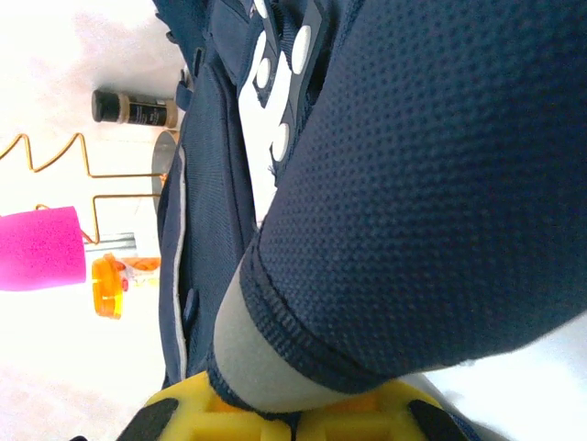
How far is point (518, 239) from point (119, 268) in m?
0.533

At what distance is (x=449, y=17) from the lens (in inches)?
1.54

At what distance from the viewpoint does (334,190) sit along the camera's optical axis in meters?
0.050

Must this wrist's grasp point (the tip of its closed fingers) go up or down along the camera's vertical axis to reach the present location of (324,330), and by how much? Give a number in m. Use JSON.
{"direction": "up", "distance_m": 0.021}

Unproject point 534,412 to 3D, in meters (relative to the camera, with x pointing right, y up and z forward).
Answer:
(0.110, -0.086, 0.163)

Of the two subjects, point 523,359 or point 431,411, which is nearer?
point 431,411

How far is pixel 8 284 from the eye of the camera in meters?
0.339

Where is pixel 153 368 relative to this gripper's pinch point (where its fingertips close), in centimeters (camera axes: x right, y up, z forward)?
(-29.4, -26.8, 65.9)

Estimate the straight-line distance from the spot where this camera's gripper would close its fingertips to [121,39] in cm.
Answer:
46.4

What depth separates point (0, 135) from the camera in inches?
18.90

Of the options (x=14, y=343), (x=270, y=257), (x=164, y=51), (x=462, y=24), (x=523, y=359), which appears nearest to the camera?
(x=462, y=24)

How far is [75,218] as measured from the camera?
0.363m

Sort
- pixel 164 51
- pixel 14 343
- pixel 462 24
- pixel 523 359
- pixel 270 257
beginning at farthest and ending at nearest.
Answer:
pixel 14 343 > pixel 164 51 > pixel 523 359 > pixel 270 257 > pixel 462 24

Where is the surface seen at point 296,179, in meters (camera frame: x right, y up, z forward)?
(0.001, 0.007, 0.057)

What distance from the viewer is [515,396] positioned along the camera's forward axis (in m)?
0.168

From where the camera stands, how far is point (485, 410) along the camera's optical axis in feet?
0.593

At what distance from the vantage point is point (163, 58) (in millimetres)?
466

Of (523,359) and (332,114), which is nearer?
(332,114)

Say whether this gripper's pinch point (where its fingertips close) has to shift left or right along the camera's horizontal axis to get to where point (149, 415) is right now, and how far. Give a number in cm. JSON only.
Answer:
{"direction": "left", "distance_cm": 2.4}

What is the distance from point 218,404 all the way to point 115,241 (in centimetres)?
86.0

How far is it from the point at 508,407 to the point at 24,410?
763 mm

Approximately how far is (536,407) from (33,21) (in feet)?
1.719

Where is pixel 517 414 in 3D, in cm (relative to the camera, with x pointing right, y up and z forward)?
(10.6, -9.0, 16.8)

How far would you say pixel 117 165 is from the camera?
621 millimetres

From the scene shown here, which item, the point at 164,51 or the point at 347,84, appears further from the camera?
the point at 164,51
